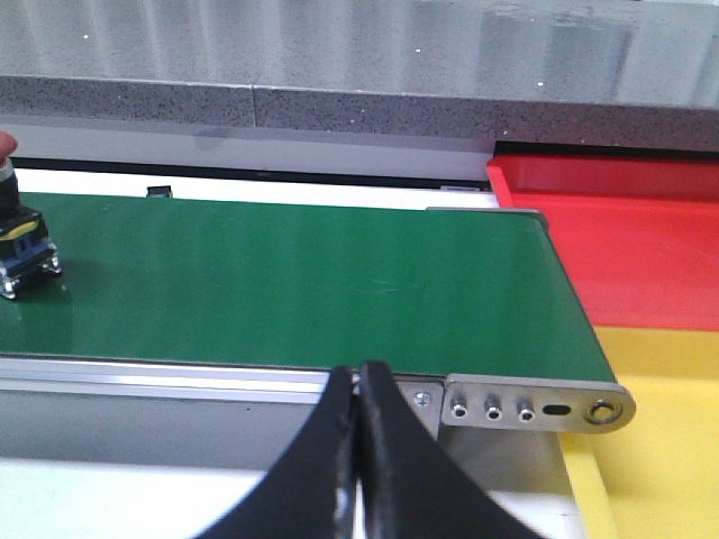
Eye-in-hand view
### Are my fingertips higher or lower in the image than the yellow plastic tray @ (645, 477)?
Higher.

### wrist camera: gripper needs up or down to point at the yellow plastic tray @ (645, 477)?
Down.

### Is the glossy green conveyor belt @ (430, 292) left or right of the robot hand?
Right.

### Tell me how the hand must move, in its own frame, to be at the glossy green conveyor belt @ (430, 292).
3.5 cm right, 4.8 cm down, 16.7 cm forward.

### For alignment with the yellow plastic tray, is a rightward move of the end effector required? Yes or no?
Yes.

